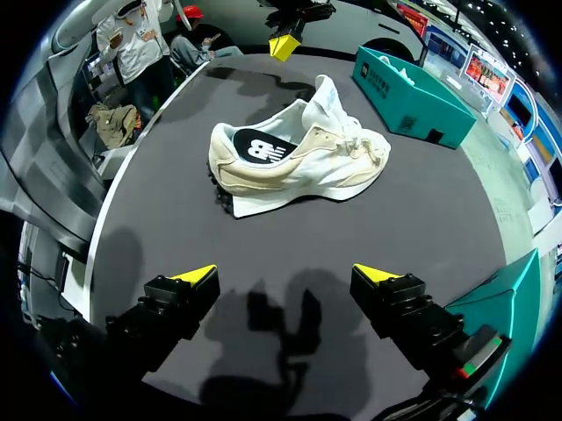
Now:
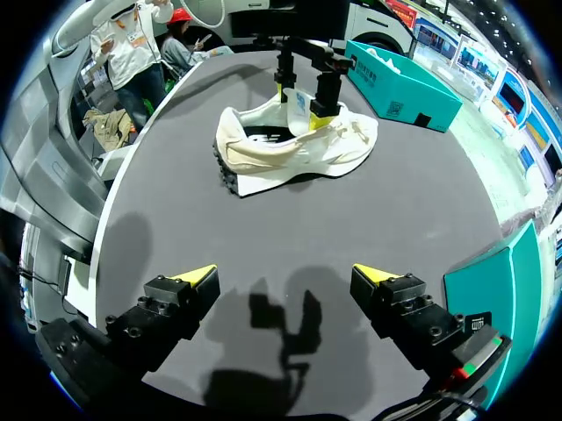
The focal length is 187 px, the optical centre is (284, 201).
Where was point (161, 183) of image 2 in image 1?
[154, 195]
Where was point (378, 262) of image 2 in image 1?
hidden
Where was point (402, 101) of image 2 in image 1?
[415, 115]
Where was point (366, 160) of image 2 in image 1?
[375, 182]
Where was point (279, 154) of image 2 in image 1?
[278, 176]
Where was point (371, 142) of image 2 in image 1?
[381, 164]
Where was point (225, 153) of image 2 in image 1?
[217, 173]
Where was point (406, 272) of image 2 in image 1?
hidden
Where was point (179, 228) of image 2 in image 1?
[170, 247]
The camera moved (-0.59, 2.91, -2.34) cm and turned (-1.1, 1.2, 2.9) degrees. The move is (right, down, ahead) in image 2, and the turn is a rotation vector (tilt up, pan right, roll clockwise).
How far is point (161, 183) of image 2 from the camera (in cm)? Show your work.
Match in image 1: (154, 195)
Lens distortion: too large to triangulate
Depth by eye ~ 28.9 cm
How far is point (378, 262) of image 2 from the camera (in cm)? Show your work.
Match in image 1: hidden, so can't triangulate
Depth by eye ~ 22.8 cm
